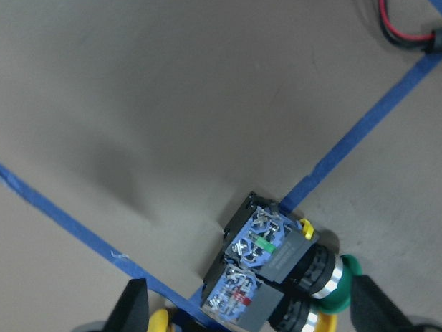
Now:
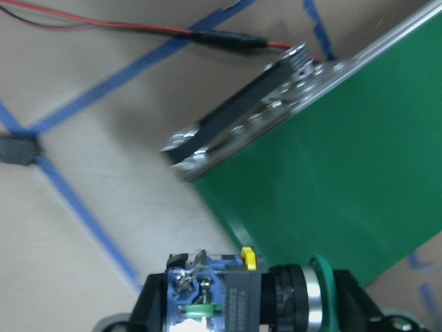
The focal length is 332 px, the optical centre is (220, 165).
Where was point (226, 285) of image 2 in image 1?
moved
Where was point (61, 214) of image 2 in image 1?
out of view
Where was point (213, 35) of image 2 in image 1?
out of view
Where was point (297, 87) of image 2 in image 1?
out of view
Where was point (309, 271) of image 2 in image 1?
moved
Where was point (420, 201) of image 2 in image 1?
out of view
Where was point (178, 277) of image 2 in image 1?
moved
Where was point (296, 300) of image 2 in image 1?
moved
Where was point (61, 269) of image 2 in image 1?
out of view
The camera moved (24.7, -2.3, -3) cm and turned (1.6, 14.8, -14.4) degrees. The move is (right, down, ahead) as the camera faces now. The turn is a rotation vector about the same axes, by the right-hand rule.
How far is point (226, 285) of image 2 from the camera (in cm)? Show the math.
Match in image 1: it moved, so can't triangulate
Estimated depth ≈ 13.8 cm
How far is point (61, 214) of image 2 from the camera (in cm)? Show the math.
Match in image 1: out of view, so can't triangulate
Estimated depth ≈ 26.8 cm
